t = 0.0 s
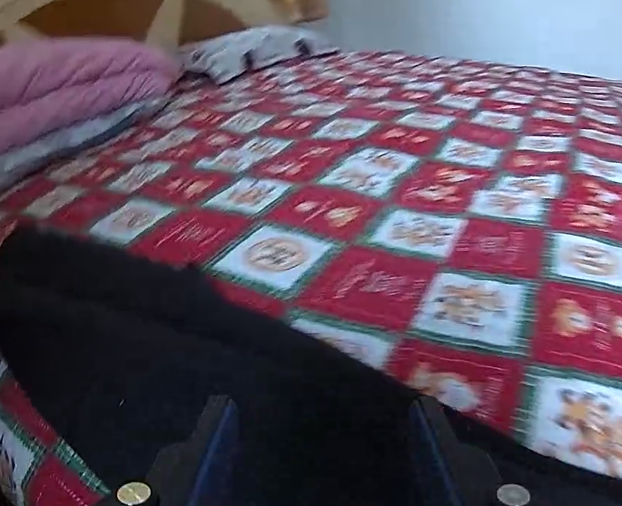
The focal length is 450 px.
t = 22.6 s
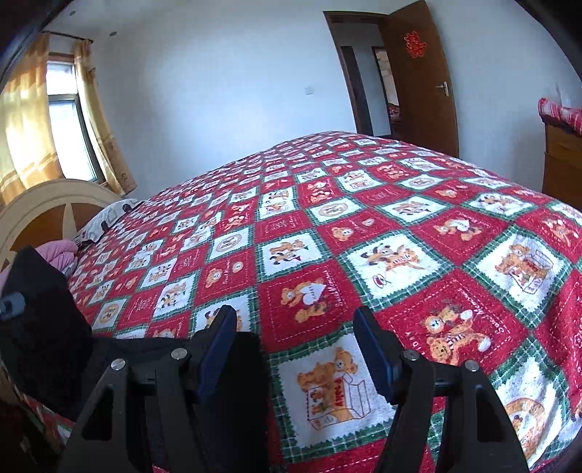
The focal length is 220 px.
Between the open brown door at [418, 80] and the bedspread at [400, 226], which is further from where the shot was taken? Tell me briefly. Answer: That's the open brown door.
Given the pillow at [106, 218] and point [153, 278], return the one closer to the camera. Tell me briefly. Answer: Point [153, 278], I think.
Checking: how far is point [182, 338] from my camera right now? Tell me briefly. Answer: Point [182, 338] sits about 0.221 m away.
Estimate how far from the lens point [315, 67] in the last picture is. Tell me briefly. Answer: I'd estimate 1.799 m.
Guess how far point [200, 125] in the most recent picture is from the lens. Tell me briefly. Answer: 1.936 m or so.
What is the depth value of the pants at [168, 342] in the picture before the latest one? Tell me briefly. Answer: Looks like 0.292 m.
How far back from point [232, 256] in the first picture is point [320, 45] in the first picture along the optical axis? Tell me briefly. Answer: 1.078 m.
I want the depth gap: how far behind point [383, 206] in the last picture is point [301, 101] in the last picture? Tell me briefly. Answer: Roughly 1.667 m.
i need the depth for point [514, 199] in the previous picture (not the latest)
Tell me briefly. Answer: The depth is 0.462 m.
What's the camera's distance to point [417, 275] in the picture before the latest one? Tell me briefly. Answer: Around 0.357 m.
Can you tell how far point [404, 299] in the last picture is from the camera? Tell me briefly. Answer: Roughly 0.166 m.
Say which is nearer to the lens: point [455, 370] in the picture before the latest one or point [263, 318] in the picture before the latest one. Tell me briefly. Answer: Point [455, 370] in the picture before the latest one is closer to the camera.
